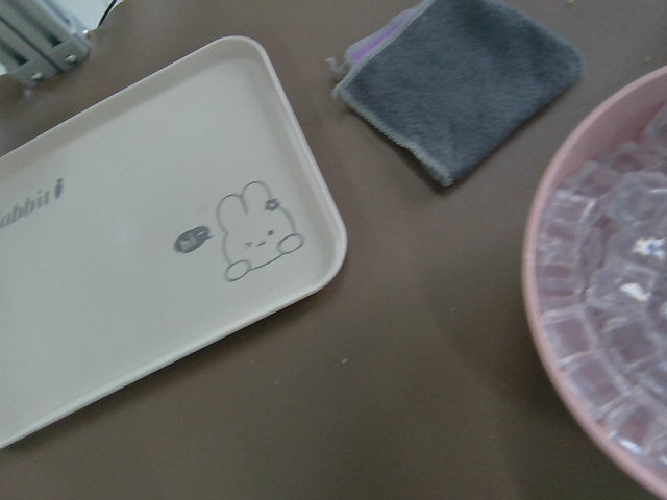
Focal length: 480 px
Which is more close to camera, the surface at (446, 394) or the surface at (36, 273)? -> The surface at (446, 394)
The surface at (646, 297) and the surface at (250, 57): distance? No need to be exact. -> 317 millimeters
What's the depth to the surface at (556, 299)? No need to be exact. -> 242 millimeters
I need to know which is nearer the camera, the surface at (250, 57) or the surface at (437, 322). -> The surface at (437, 322)
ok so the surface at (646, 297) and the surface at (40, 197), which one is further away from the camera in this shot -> The surface at (40, 197)
